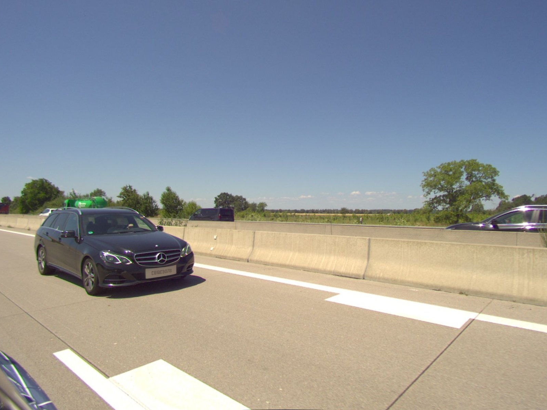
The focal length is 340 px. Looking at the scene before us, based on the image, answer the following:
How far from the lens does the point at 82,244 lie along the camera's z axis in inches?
323

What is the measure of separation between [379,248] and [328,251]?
3.96ft

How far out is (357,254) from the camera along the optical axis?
23.7 feet

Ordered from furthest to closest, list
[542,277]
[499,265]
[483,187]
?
[483,187] > [499,265] > [542,277]

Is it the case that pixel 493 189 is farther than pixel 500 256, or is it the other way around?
pixel 493 189

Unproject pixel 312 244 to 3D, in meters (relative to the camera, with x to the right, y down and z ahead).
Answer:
(0.94, 0.91, 8.02)

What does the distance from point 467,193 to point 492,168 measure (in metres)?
5.03

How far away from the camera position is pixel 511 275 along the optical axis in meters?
5.20

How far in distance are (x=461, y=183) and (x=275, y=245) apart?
52.3 meters

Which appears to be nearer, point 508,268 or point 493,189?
point 508,268

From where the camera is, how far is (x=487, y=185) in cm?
5193

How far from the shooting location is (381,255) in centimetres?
678

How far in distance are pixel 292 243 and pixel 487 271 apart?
4.29 metres

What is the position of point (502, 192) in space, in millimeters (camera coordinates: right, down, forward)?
(36142, -1963, 52328)

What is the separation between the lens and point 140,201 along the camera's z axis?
67.6m

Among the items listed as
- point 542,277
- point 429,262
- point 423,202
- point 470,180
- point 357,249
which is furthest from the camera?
point 423,202

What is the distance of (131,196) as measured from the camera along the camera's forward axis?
3076 inches

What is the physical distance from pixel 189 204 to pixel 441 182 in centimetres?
4052

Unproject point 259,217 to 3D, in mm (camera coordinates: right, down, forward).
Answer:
(-1614, 1482, 41213)

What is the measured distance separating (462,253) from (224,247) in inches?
253

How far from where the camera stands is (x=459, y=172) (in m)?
53.3

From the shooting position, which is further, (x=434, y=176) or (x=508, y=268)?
(x=434, y=176)

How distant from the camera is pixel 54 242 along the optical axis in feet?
26.6
